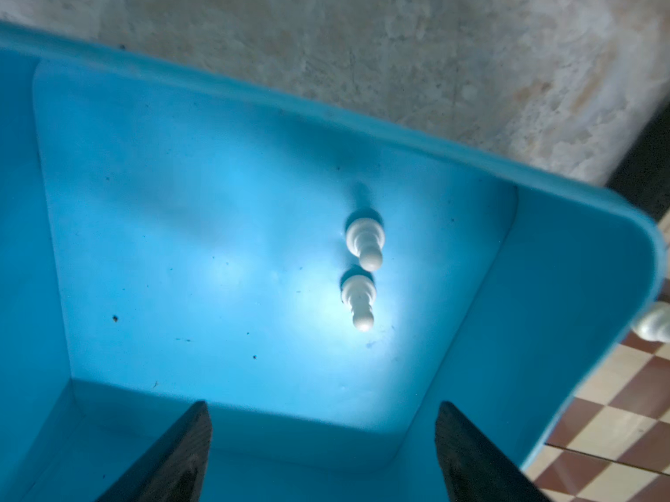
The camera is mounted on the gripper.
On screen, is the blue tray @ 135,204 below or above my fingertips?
The blue tray @ 135,204 appears above the fingertips in the shot.

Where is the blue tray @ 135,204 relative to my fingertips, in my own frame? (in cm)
To get to the blue tray @ 135,204: 7.3 centimetres to the left, 4.9 centimetres up and 5.3 centimetres forward.

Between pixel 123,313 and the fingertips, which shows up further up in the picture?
Pixel 123,313 is further up in the picture.

